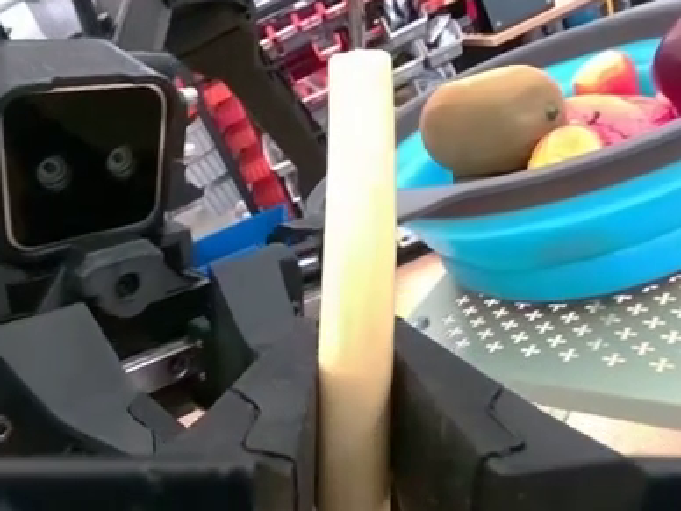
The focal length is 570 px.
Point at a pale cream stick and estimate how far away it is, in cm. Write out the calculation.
Pixel: (360, 229)
Opposite edges: (321, 302), (393, 303)
Apparent span = √((393 − 321)² + (303 − 302)²) = 72 px
Actual span ≈ 1.0 cm
Distance from the camera = focal length × actual span ÷ apparent span = 570 × 1.0 ÷ 72 = 7.9 cm
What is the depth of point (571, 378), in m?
0.214
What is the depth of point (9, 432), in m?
0.112
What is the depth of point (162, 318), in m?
0.157
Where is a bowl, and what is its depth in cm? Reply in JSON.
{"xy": [571, 230], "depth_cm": 20.8}
